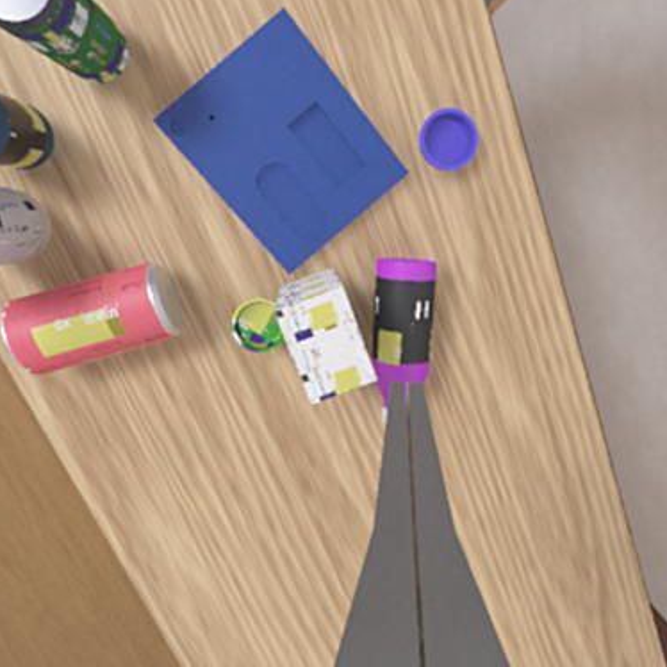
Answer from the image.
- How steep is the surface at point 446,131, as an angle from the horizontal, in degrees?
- 1 deg
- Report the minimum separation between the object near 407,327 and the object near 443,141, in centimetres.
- 8.2 cm
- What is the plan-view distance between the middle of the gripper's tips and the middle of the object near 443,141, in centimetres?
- 16.3 cm
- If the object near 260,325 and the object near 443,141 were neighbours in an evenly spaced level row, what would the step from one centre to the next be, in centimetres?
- 24.1 cm
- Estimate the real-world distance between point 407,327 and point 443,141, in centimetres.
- 17.6 cm
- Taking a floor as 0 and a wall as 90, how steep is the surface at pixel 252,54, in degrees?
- 0 deg
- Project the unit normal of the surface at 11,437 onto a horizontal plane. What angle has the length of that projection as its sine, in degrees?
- 0 deg
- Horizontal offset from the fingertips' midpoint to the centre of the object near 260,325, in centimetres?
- 8.3 cm
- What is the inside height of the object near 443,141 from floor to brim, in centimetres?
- 1.6 cm
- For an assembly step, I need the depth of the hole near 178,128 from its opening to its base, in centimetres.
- 0.4 cm
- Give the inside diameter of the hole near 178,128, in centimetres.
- 1.3 cm
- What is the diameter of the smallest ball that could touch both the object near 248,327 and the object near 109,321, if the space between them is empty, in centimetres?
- 4.1 cm
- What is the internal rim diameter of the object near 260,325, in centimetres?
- 4.5 cm
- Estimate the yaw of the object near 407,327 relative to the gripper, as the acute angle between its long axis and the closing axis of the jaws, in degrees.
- 89 deg
